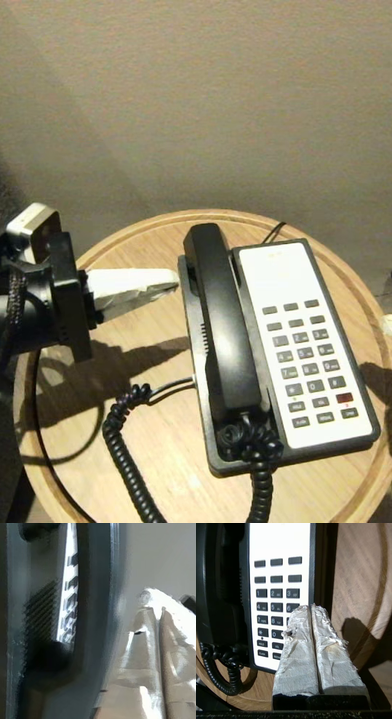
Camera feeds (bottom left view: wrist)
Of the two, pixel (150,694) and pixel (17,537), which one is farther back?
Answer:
Pixel (17,537).
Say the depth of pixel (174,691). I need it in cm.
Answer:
Around 8.4 centimetres.
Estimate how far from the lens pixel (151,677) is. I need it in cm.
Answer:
Around 8.9 centimetres.
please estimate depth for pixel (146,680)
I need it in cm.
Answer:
Around 8.7 centimetres.
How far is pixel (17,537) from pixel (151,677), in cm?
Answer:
Around 9.0 centimetres.
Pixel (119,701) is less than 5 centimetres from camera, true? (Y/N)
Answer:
N.
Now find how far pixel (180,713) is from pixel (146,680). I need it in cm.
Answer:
Around 1.4 centimetres.
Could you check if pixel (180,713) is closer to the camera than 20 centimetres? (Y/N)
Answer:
Y.
